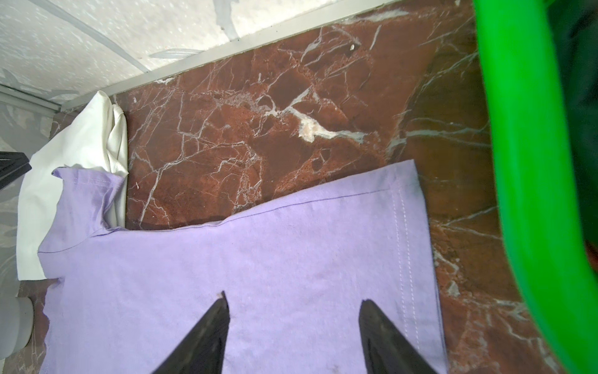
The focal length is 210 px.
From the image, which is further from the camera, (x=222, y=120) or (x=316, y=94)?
(x=222, y=120)

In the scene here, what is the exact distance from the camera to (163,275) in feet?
0.878

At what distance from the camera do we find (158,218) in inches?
11.38

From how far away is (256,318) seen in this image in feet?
0.669

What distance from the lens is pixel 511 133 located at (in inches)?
2.62

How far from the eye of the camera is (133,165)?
332 mm

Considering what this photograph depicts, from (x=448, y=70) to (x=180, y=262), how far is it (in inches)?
12.62

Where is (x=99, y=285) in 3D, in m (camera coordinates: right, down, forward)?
(-0.290, 0.137, 0.319)

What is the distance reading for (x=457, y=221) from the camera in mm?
147

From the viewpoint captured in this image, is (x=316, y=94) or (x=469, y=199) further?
(x=316, y=94)

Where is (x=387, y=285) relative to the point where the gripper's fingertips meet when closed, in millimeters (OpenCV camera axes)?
(75, 19, 66)

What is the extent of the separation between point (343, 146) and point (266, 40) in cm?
17.8

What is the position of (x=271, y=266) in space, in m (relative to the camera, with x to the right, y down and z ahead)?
(-0.019, 0.071, 0.204)

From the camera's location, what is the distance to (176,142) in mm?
292

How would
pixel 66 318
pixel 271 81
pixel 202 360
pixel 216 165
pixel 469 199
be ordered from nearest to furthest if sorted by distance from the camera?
1. pixel 202 360
2. pixel 469 199
3. pixel 271 81
4. pixel 216 165
5. pixel 66 318

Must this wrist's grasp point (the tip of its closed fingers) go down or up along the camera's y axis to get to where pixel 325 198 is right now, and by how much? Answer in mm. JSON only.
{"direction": "up", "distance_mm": 42}

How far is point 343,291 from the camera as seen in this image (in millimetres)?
173

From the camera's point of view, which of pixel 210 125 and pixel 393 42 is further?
pixel 210 125

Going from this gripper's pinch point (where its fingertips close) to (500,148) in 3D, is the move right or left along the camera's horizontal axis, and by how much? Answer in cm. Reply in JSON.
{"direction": "right", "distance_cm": 7.0}

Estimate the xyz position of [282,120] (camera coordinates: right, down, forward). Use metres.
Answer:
(-0.010, -0.067, 0.221)

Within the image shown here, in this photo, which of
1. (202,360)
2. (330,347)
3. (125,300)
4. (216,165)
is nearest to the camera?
(202,360)

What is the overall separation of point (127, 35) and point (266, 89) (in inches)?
9.85

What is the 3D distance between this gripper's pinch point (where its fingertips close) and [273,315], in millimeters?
120

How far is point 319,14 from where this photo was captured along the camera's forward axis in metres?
0.227

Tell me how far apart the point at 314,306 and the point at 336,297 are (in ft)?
0.070

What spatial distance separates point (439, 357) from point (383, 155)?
138 mm

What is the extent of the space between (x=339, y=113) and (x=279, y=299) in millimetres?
170
